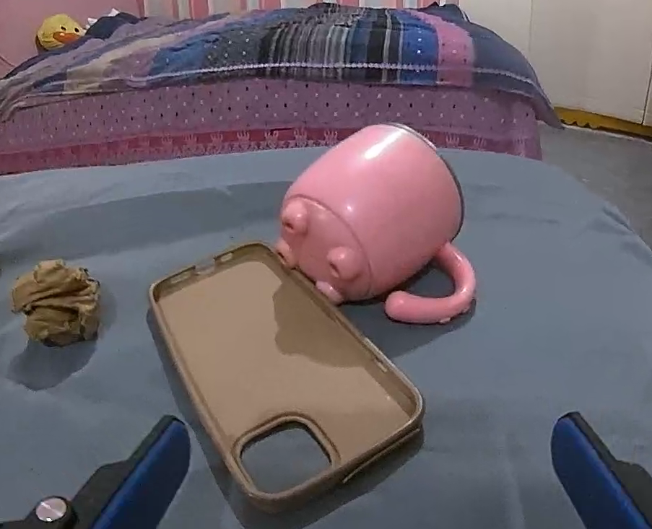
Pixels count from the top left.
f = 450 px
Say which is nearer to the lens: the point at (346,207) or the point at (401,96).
the point at (346,207)
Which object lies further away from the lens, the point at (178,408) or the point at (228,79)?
the point at (228,79)
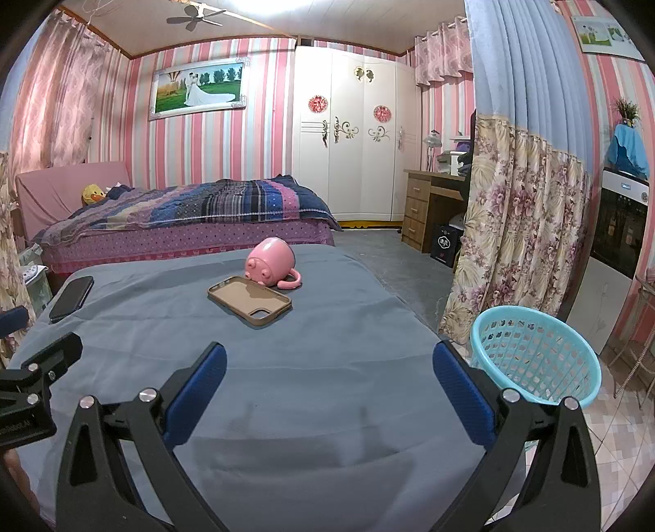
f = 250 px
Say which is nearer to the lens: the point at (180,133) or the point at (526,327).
the point at (526,327)
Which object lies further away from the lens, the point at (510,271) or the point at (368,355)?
the point at (510,271)
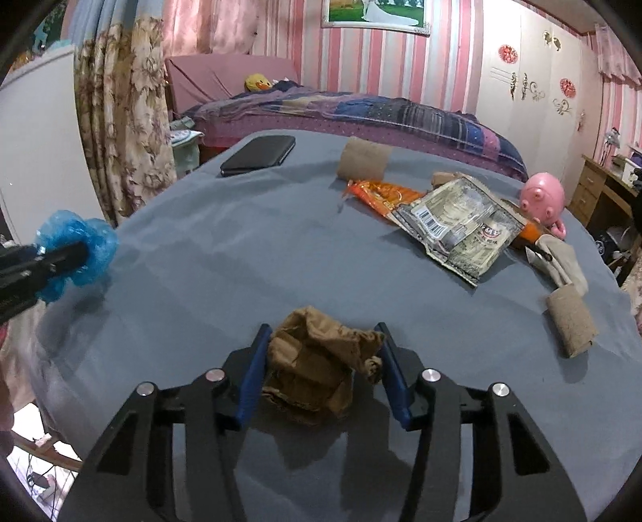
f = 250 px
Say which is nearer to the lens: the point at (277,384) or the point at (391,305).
the point at (277,384)
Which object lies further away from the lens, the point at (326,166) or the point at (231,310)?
the point at (326,166)
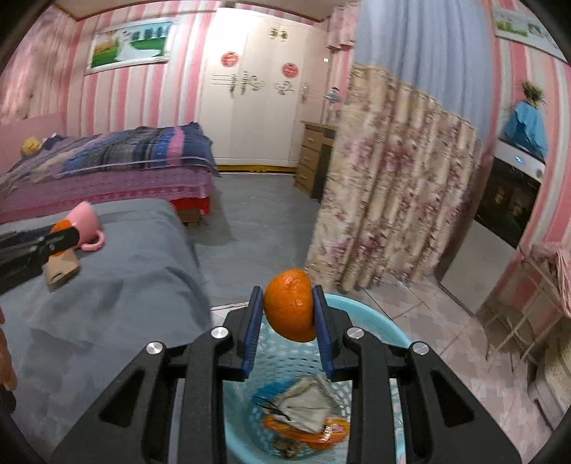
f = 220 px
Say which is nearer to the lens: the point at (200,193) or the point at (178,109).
the point at (200,193)
